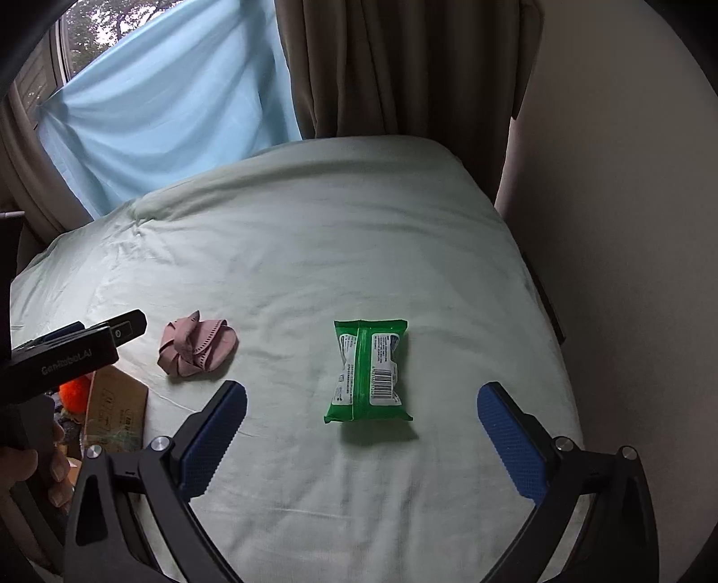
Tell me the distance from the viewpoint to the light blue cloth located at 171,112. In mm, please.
Around 565 millimetres.
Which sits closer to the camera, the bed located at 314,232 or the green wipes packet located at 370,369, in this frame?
The green wipes packet sits closer.
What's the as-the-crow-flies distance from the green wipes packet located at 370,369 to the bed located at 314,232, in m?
They're about 0.241 metres apart.
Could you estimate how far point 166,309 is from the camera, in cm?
34.9 centimetres.
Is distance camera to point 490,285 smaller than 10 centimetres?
No
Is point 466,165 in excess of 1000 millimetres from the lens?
No
